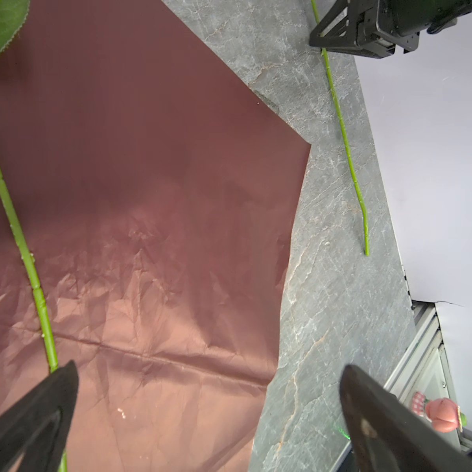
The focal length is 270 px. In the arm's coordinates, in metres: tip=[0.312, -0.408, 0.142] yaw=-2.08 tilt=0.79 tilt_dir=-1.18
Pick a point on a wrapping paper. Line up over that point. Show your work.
Wrapping paper: at (153, 166)
Going straight down, the gripper lands at: (110, 323)
Offset right in the image ≈ 0.030 m
Offset up in the image ≈ 0.119 m
Image right, in the arm's axes = (cos(yaw), sin(yaw)) = (cos(-2.08), sin(-2.08)) = (-0.487, -0.873)
Image up, in the arm's axes = (-sin(yaw), cos(yaw)) = (0.873, -0.487)
Move = offset right * image right + offset up * image up = 0.030 * (-0.487, -0.873) + 0.119 * (0.873, -0.487) = (0.089, -0.084) m
New position = tip + move = (0.312, -0.408) + (0.089, -0.084) = (0.401, -0.492) m
Length of the move = sqrt(0.089^2 + (-0.084)^2) = 0.122 m
Lined up before the move (within 0.02 m)? 0.122 >= 0.02, so no
